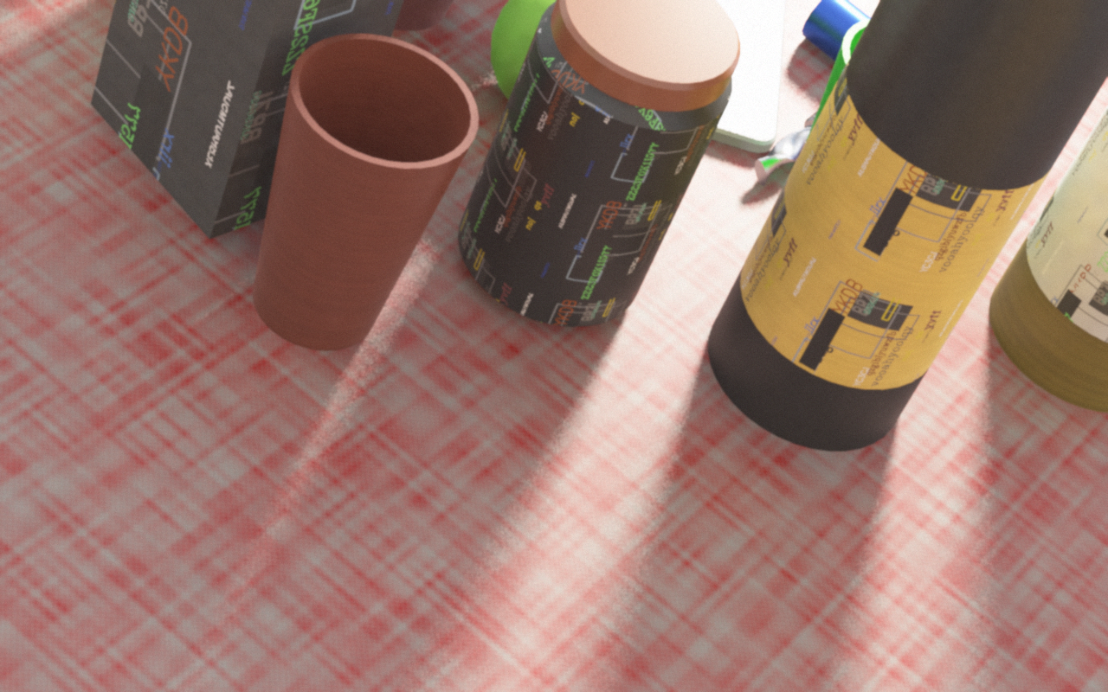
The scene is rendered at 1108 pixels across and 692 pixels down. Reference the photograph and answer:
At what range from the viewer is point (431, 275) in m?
1.07

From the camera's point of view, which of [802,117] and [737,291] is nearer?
[737,291]

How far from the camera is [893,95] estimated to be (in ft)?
3.11

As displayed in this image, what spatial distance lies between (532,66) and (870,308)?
16.2 cm

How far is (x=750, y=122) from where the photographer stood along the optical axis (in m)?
1.18

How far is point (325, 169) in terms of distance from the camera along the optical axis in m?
0.94

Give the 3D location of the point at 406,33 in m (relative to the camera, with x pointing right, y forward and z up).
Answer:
(-0.067, 1.165, 0.141)

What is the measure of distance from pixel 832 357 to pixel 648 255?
0.09m

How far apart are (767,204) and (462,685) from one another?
0.32 metres

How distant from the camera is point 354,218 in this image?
0.95 metres

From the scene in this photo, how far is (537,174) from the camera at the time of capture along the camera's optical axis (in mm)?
1012

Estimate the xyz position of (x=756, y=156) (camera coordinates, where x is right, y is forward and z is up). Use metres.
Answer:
(0.093, 1.182, 0.087)

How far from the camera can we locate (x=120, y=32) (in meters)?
1.04

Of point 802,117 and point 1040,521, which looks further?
point 802,117

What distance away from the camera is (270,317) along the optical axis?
39.92 inches

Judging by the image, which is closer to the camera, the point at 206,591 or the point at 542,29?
the point at 206,591

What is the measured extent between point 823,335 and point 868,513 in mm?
81
